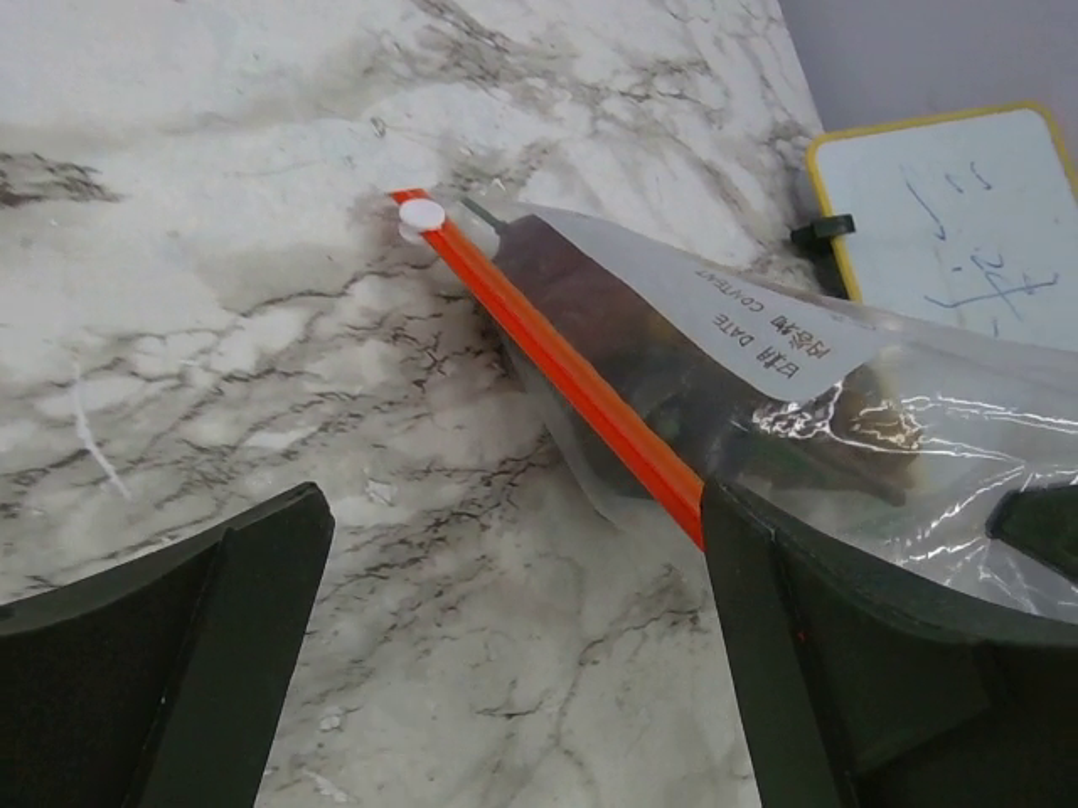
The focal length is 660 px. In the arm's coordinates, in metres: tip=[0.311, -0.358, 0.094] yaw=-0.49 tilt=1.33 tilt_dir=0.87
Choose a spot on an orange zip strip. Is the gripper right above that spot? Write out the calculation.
Orange zip strip: pixel (649, 458)
Where the gripper would land: (356, 547)
Gap right in the image ≈ 0.039 m
Gap up in the image ≈ 0.015 m
Image right, in the arm's axes = (cos(yaw), sin(yaw)) = (cos(-0.49), sin(-0.49)) = (0.882, -0.471)
Image up, in the arm's axes = (-sin(yaw), cos(yaw)) = (0.471, 0.882)
Move = gap right × image right + gap up × image up = 0.039 × (0.882, -0.471) + 0.015 × (0.471, 0.882) = (0.041, -0.005) m
Goal = tip + move = (0.311, -0.358) + (0.041, -0.005) = (0.352, -0.363) m
Length of the move = √(0.041² + (-0.005)²) = 0.041 m
Lined up (within 0.02 m)? 0.041 ≥ 0.02, so no
